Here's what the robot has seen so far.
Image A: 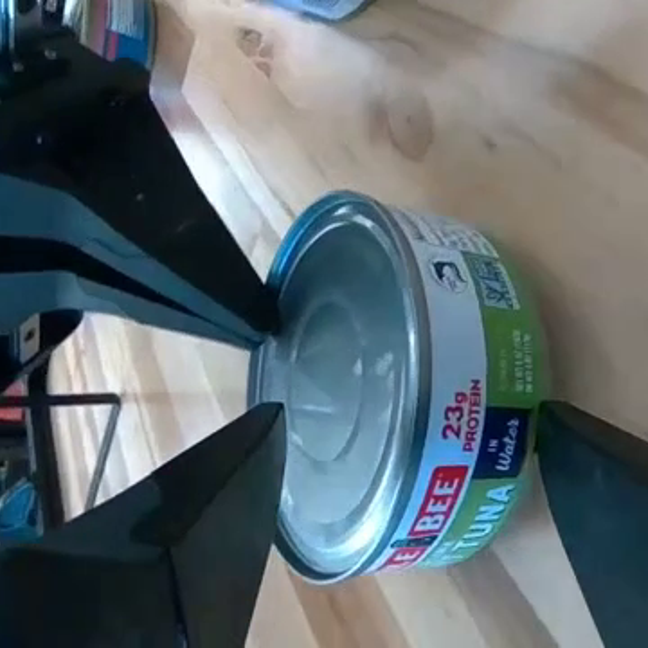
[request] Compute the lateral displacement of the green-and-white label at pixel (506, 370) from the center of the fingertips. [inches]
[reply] From here, 0.7 in to the right.
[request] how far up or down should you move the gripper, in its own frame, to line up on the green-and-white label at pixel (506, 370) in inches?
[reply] Around 0.4 in up, I think.
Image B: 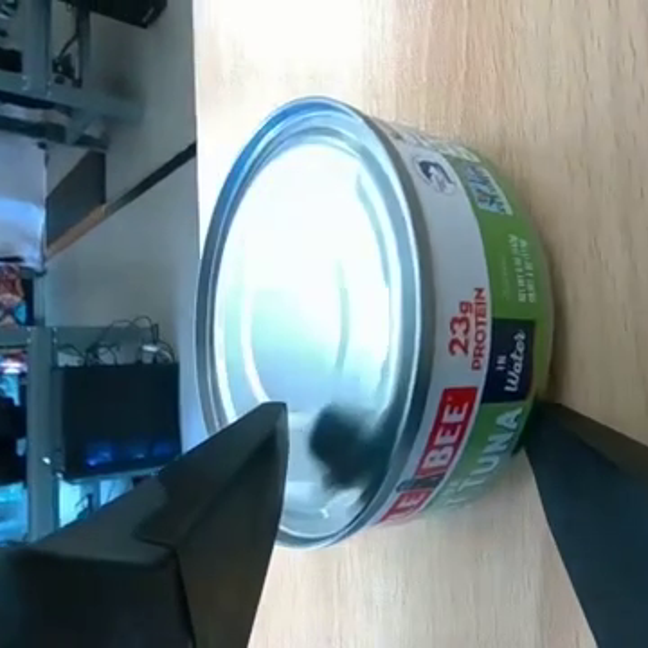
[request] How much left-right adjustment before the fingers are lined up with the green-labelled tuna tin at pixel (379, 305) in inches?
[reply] Probably 0.3 in to the left.
